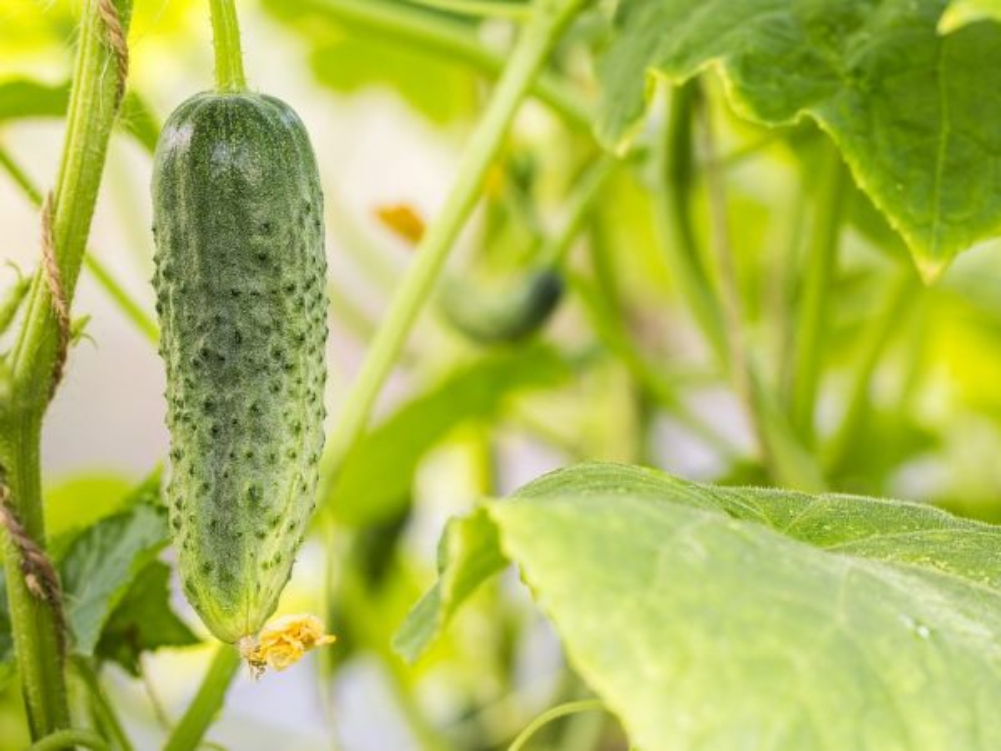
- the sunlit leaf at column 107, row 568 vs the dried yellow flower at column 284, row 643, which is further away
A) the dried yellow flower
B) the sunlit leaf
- B
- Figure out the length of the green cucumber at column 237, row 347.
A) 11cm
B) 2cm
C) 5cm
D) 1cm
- A
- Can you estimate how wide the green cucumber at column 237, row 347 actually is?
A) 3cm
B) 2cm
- A
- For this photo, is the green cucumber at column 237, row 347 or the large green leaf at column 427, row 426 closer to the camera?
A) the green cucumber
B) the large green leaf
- A
